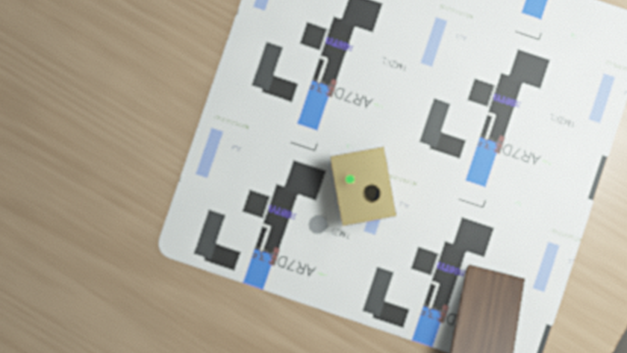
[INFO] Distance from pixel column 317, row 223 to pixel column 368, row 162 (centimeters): 9.8 centimetres
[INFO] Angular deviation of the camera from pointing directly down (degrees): 6°
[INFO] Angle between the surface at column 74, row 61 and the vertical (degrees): 90°
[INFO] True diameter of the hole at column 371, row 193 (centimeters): 1.9 centimetres
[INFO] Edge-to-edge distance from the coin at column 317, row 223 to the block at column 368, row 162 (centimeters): 1.9 centimetres
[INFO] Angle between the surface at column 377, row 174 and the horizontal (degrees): 0°
